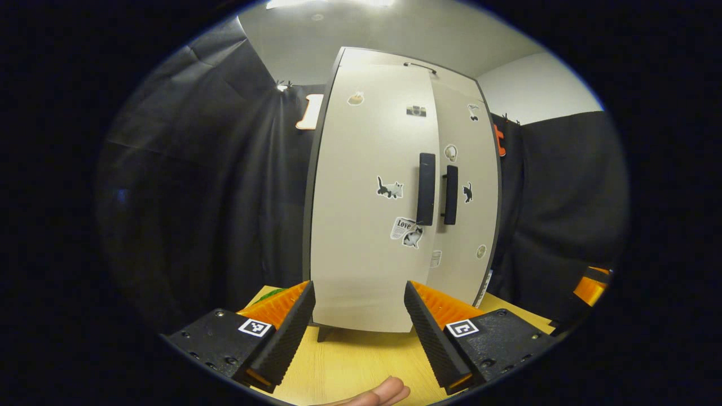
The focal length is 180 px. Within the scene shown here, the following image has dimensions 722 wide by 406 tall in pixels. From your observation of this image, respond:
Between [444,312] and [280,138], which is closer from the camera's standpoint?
[444,312]

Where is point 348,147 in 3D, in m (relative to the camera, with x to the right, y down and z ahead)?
(-0.025, -0.128, 0.341)

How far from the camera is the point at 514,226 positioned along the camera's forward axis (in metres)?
0.796

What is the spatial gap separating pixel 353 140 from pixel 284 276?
920mm

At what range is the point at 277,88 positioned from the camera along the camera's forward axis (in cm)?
81.7

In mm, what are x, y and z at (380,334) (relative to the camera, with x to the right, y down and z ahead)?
(60, 455, 413)

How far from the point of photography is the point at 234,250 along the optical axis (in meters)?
0.646

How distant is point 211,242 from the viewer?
1.609 ft

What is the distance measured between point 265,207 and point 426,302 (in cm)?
90.9

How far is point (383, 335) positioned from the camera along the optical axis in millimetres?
410

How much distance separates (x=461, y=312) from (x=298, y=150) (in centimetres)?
98.7

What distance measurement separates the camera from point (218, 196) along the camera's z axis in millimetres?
540

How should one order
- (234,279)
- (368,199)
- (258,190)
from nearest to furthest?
(368,199) < (234,279) < (258,190)

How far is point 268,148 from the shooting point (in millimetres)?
840

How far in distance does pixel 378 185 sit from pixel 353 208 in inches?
2.67

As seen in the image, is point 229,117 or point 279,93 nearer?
point 229,117

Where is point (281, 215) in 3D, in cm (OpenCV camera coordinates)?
(-41.7, 6.5, 88.3)

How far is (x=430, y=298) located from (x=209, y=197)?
715 millimetres

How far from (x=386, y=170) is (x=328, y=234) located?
0.177 m

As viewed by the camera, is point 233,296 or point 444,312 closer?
point 444,312

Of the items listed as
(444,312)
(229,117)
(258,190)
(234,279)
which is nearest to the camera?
(444,312)

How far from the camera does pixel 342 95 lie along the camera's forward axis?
1.152ft

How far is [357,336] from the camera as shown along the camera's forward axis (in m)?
0.397
